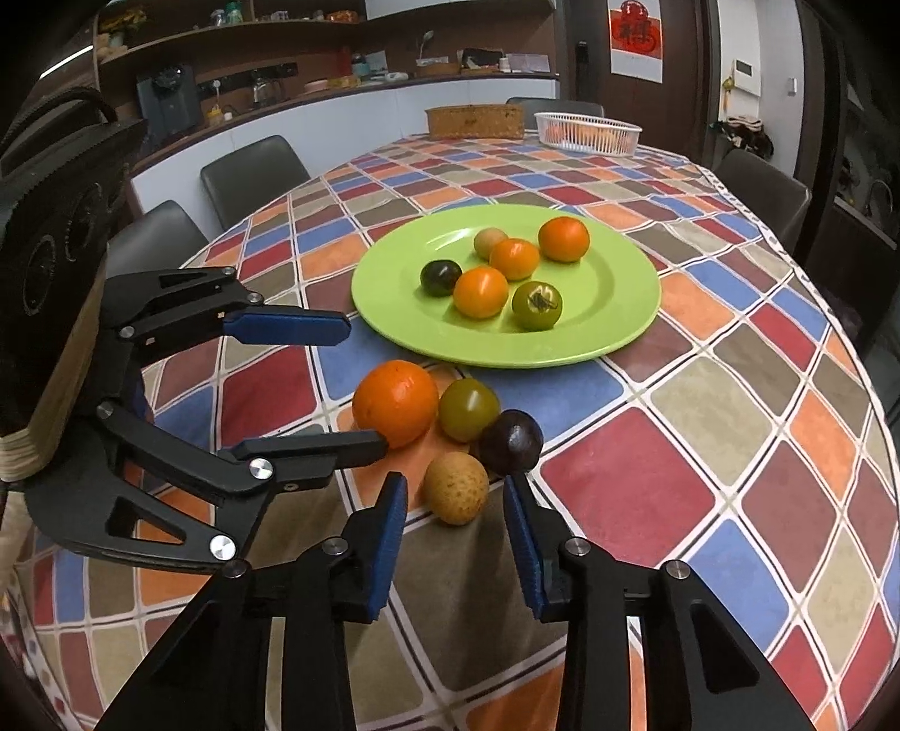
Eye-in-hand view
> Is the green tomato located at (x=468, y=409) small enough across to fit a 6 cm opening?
Yes.
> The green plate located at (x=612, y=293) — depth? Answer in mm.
207 mm.
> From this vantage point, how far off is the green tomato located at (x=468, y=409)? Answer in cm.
14.5 cm.
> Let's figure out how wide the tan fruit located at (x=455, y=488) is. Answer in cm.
2.7 cm.
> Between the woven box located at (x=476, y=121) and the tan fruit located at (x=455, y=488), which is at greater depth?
The woven box.
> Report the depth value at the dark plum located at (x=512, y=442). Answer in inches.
5.3 in.
